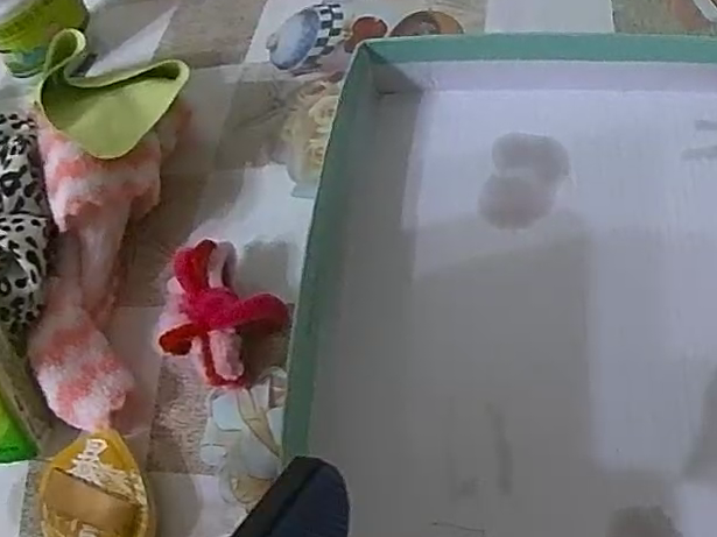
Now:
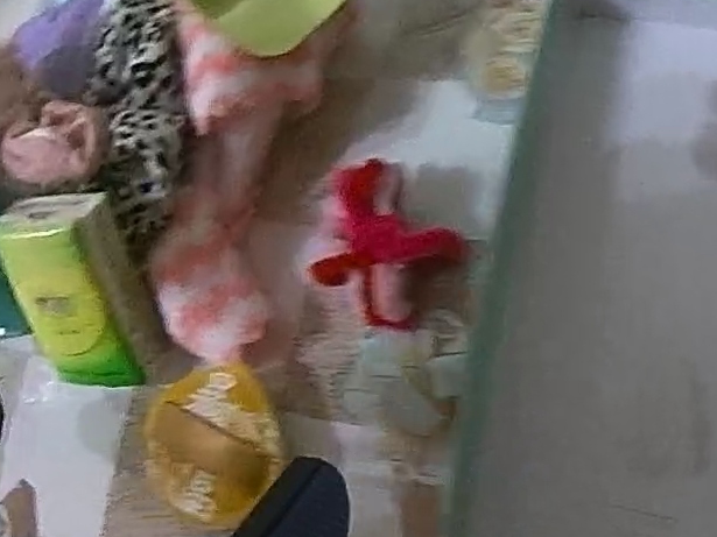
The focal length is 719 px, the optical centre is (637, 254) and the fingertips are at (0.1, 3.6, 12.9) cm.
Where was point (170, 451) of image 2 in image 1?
[59, 512]
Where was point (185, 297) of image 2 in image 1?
[61, 375]
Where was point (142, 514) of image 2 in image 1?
out of view
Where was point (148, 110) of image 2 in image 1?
[17, 214]
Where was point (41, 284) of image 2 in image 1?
out of view
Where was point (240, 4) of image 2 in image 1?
[87, 114]
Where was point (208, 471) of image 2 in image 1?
[91, 525]
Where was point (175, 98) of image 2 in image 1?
[39, 202]
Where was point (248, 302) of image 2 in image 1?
[113, 376]
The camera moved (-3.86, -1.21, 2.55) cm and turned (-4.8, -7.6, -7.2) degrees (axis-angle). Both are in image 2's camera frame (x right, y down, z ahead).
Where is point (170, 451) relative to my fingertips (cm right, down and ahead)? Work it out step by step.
In image 1: (59, 512)
Lens distortion: too large to triangulate
Depth by eye ~ 18.0 cm
Right of the camera ~ -14.3 cm
Down from the camera ~ 6.0 cm
From the fingertips = (right, down, depth) - fingertips = (-14.3, 6.0, 18.0) - (0.1, 3.6, 12.9) = (-14.4, 2.4, 5.1) cm
Between the fingers? no
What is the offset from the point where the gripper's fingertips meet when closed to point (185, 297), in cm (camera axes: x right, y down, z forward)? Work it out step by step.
In image 1: (61, 375)
Lens distortion: too large to triangulate
Depth by eye ~ 19.4 cm
Right of the camera ~ -14.3 cm
Down from the camera ~ 1.4 cm
From the fingertips = (right, down, depth) - fingertips = (-14.3, 1.4, 19.4) - (0.1, 3.6, 12.9) = (-14.4, -2.2, 6.5) cm
Between the fingers? no
